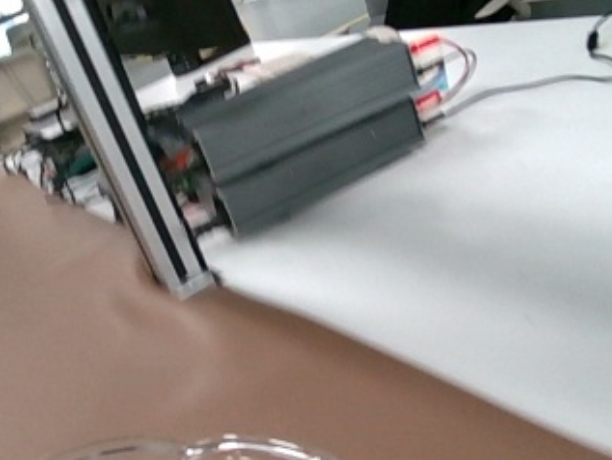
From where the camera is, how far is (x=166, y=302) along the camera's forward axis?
2.261 feet

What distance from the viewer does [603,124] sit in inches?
29.37

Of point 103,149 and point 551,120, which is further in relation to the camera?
point 551,120

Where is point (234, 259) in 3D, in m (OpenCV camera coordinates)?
(-0.072, 0.031, 0.746)

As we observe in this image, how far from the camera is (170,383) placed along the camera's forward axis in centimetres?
55.5

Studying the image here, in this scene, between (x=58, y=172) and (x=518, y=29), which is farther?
(x=58, y=172)

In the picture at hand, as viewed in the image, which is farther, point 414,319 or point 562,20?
point 562,20

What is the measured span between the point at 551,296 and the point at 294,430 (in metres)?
0.20

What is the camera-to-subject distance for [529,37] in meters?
1.10

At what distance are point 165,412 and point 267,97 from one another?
0.37m

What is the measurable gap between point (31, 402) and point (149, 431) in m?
0.15

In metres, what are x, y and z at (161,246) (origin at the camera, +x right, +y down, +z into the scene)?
(-0.133, 0.016, 0.678)

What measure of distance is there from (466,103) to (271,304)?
431mm

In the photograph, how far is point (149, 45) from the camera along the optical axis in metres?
1.21

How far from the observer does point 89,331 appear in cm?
68.7

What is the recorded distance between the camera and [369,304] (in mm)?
586

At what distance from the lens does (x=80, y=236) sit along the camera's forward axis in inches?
37.64

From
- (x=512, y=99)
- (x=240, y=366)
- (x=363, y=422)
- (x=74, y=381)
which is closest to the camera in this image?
(x=363, y=422)

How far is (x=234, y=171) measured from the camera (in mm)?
767

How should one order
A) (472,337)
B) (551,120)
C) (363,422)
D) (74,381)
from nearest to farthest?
(363,422), (472,337), (74,381), (551,120)

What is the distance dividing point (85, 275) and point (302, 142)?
0.928 ft

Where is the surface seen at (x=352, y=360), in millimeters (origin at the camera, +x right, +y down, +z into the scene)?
(31, 89, 508)
